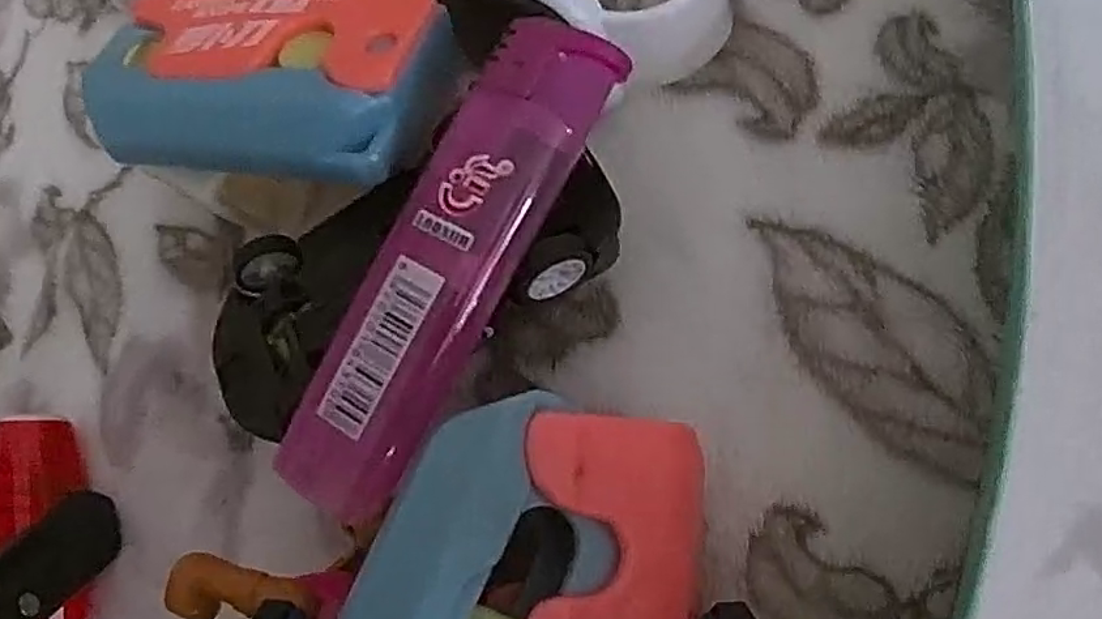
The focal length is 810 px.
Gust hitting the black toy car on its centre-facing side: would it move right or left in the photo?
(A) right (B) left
(B)

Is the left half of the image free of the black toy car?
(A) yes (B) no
(B)

